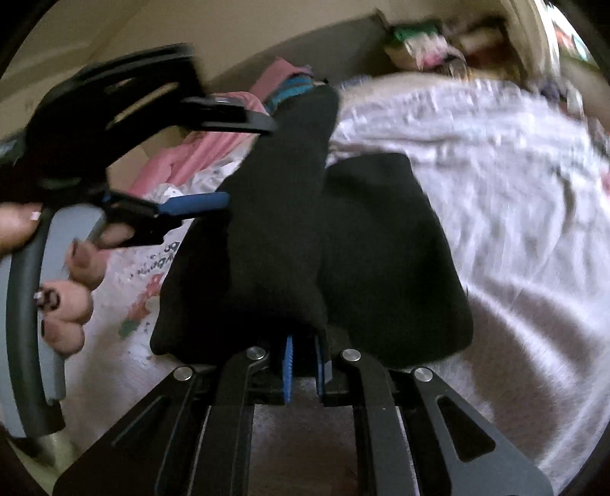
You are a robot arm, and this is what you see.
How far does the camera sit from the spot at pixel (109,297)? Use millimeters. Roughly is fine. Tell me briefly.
Somewhere near 328 millimeters.
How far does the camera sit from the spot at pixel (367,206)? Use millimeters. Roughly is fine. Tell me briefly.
Close to 156 millimeters.
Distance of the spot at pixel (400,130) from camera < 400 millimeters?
yes
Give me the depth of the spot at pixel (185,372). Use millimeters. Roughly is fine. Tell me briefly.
63 millimeters.
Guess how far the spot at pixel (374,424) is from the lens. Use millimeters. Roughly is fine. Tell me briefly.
Roughly 45 millimeters from the viewpoint.
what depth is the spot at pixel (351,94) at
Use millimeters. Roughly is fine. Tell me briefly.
Approximately 982 millimeters.
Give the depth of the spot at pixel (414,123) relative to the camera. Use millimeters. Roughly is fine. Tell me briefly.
It's 315 millimeters away.
